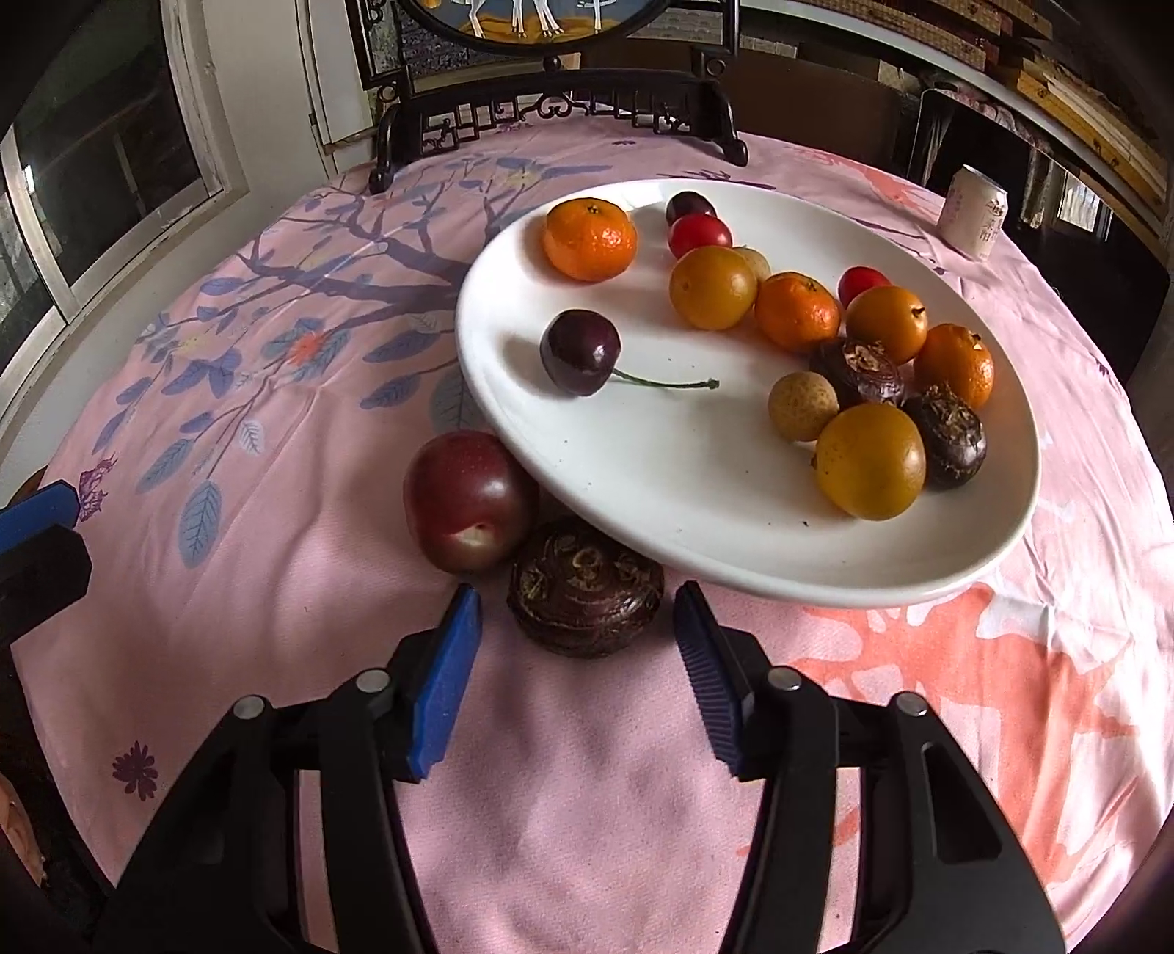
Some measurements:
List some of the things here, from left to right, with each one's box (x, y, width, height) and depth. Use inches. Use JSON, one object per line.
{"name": "white oval plate", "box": [456, 179, 583, 429], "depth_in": 5.5}
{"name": "brown water chestnut", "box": [507, 516, 157, 142], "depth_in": 4.2}
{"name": "dark red cherry", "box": [540, 309, 81, 87], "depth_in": 5.6}
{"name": "small orange mandarin", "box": [542, 197, 96, 86], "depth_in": 7.0}
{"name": "dark red cherry", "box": [666, 191, 50, 34], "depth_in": 8.1}
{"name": "red cherry tomato", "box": [668, 213, 64, 46], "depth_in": 7.5}
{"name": "yellow round fruit", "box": [669, 245, 89, 86], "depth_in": 6.3}
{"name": "small orange mandarin", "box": [754, 272, 88, 82], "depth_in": 6.1}
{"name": "yellow round fruit", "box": [768, 371, 71, 71], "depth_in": 5.2}
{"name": "brown water chestnut", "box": [809, 338, 96, 72], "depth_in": 5.5}
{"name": "yellow round fruit", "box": [815, 404, 111, 117], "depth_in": 4.3}
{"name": "red cherry tomato", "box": [838, 266, 54, 42], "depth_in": 6.8}
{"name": "yellow round fruit", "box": [845, 285, 83, 80], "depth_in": 5.6}
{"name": "brown water chestnut", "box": [902, 385, 85, 103], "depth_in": 4.6}

